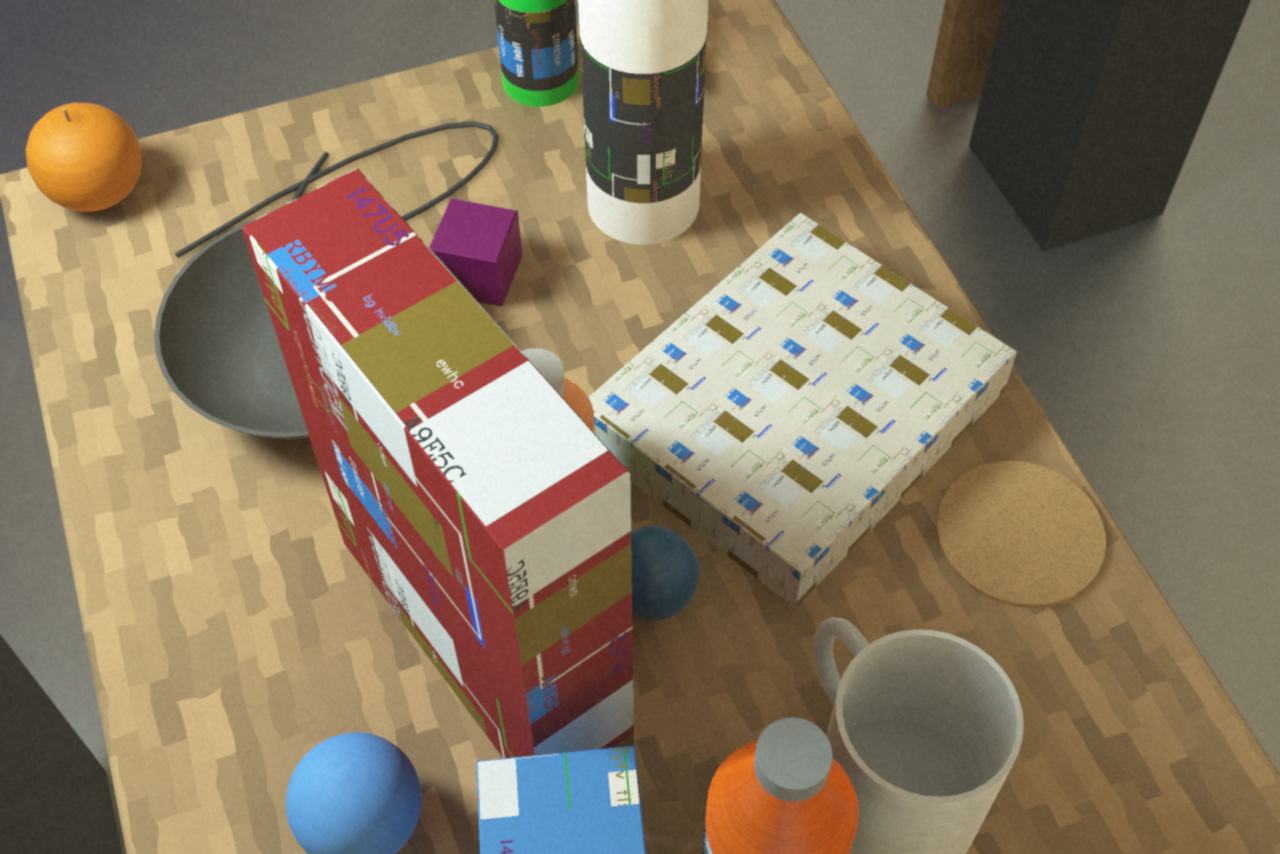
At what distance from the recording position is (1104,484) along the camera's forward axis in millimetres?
2009

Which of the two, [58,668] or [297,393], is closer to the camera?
[297,393]

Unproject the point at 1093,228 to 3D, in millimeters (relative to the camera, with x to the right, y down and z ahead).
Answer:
(670, -293, 2235)

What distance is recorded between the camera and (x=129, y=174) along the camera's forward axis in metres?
1.00

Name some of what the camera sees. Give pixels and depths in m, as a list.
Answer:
- bottle (781, 796): 0.596 m
- ball (353, 797): 0.725 m

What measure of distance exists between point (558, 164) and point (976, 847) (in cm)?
53.5

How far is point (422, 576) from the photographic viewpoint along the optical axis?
0.72 metres

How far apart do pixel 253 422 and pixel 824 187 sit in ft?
1.36

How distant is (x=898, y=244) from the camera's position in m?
1.01

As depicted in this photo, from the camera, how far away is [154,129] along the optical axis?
2.39m

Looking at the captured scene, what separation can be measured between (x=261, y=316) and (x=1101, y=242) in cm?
159.6

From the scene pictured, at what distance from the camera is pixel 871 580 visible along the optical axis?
86.4 centimetres

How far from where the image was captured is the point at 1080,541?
0.87 m

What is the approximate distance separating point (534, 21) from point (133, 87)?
163.1cm

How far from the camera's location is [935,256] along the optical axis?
3.289ft

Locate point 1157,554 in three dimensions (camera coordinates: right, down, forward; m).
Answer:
(0.666, 0.164, 1.948)

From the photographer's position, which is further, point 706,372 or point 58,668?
point 58,668

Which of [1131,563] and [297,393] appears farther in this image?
[1131,563]
